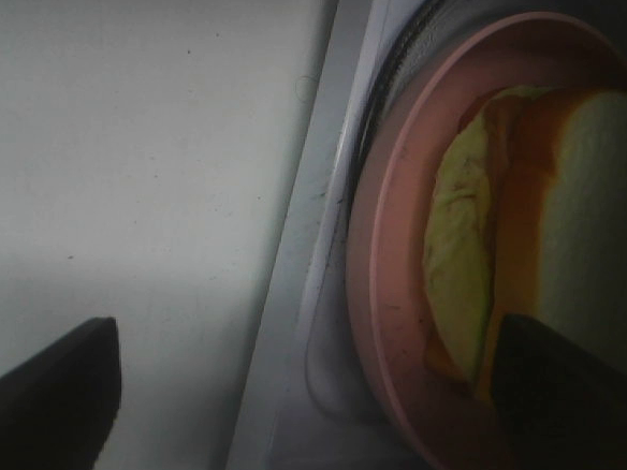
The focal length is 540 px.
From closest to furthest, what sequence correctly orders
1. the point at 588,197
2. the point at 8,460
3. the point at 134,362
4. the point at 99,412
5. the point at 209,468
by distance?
the point at 8,460, the point at 99,412, the point at 588,197, the point at 134,362, the point at 209,468

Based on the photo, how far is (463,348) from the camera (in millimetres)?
221

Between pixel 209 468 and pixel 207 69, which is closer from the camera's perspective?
pixel 207 69

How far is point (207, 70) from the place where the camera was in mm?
236

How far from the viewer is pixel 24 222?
205mm

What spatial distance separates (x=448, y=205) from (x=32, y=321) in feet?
0.554

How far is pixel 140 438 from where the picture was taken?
239 mm

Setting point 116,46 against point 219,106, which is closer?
point 116,46

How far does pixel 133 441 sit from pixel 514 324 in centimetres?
18.7

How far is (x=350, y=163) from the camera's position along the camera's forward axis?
0.690 feet

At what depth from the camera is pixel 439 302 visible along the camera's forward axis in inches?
8.56

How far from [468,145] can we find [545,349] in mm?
131

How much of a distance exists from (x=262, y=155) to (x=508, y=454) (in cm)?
17.1

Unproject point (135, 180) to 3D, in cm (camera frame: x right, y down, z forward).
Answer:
(-7.5, -2.3, 22.5)

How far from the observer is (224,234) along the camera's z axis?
0.249 m

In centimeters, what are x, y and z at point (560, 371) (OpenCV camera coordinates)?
(4.3, 2.4, 9.6)

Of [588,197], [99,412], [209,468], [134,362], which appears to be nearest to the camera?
[99,412]

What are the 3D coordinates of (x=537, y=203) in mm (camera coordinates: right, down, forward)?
(84, -12, 205)

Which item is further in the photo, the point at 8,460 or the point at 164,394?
the point at 164,394

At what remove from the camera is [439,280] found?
21.6 cm

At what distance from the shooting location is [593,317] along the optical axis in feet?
0.720

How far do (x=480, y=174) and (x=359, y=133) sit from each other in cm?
5.2

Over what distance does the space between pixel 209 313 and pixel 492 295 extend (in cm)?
12.5
